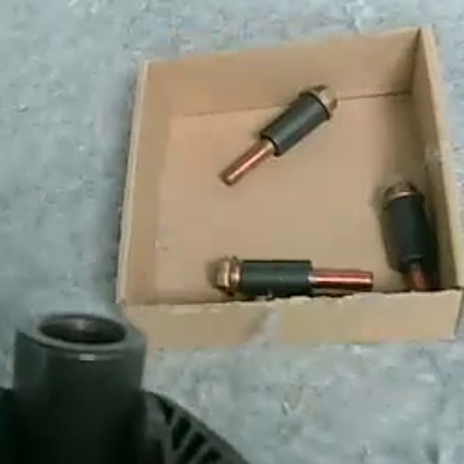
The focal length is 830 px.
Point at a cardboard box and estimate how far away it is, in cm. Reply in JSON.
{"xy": [305, 204], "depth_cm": 43.7}
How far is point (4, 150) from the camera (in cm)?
51.4
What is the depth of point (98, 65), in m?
0.529
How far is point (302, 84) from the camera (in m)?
0.455
